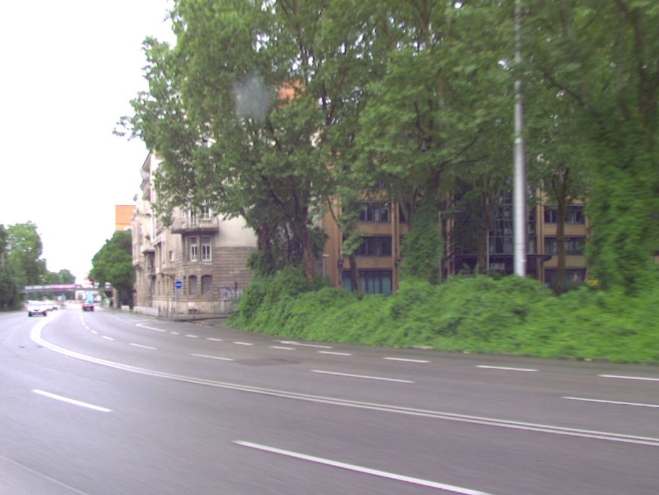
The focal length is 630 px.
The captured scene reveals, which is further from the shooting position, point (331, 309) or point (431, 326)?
point (331, 309)

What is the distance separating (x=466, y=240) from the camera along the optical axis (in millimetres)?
57616

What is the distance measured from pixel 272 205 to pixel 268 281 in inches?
310

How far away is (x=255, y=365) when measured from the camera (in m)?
16.0

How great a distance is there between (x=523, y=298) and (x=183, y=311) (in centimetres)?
4293

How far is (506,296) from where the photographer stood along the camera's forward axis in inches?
846

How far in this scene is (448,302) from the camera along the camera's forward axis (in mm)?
23336

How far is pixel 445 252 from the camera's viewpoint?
27196 mm

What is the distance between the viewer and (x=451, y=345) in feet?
68.8

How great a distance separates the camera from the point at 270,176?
97.3 feet

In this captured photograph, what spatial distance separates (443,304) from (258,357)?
8090mm

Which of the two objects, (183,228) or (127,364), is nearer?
(127,364)

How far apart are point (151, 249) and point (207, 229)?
24.0m

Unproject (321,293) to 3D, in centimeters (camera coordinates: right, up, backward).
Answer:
(-44, -251, -3507)

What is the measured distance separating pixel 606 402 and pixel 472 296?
12.0 meters

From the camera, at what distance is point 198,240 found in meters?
57.4

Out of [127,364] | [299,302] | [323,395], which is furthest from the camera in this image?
[299,302]

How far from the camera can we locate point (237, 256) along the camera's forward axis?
58072 mm

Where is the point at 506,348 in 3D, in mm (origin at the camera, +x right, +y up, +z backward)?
(5461, -3056, -19604)

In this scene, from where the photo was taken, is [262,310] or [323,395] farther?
[262,310]

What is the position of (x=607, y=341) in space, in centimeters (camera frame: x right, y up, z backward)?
(778, -257, -1795)

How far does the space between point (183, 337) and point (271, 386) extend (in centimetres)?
1971

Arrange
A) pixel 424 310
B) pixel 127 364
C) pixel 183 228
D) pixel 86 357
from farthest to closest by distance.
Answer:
1. pixel 183 228
2. pixel 424 310
3. pixel 86 357
4. pixel 127 364
